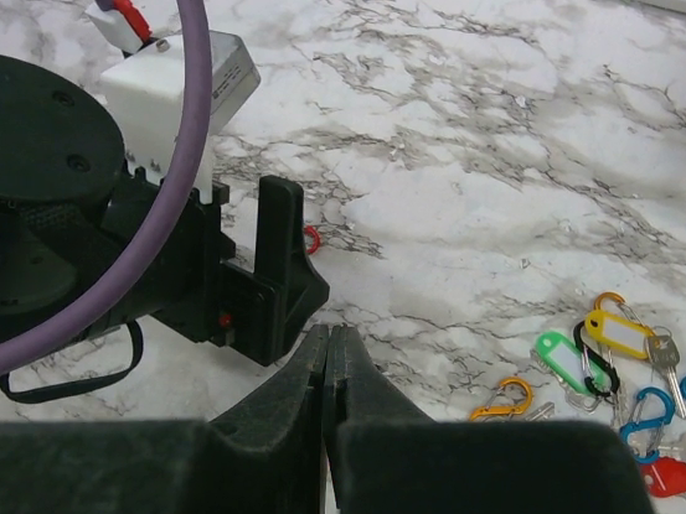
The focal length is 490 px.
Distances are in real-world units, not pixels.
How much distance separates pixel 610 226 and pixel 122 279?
34.4 centimetres

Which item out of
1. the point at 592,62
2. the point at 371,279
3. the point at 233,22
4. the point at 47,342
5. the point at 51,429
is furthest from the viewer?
the point at 233,22

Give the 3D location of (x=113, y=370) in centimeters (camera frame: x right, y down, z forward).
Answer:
(-16.5, 8.2, 35.1)

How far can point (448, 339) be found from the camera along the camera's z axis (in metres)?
0.333

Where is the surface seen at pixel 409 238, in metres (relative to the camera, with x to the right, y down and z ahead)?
(0.051, -0.014, 0.370)

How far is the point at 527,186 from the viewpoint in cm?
37.8

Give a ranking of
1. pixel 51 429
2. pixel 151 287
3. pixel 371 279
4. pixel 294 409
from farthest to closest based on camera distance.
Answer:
pixel 371 279
pixel 151 287
pixel 294 409
pixel 51 429

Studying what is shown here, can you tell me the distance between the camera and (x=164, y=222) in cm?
13.0

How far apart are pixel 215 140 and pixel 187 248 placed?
21.8cm

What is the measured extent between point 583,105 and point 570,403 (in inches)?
9.75

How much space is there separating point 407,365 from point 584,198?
188mm

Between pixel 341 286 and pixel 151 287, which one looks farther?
pixel 341 286

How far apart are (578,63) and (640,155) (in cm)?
10.4

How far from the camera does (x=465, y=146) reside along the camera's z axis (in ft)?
1.312

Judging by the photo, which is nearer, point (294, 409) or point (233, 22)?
point (294, 409)

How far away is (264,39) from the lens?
1.567ft

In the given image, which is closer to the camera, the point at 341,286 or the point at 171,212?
the point at 171,212

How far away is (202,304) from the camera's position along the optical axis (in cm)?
25.1

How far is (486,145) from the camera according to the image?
1.307 feet

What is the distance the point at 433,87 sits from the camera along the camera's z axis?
430 millimetres

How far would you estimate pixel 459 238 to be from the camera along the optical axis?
36.5 cm

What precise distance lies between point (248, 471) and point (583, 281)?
1.137ft

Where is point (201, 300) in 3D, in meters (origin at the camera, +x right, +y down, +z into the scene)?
(-0.072, 0.022, 0.250)
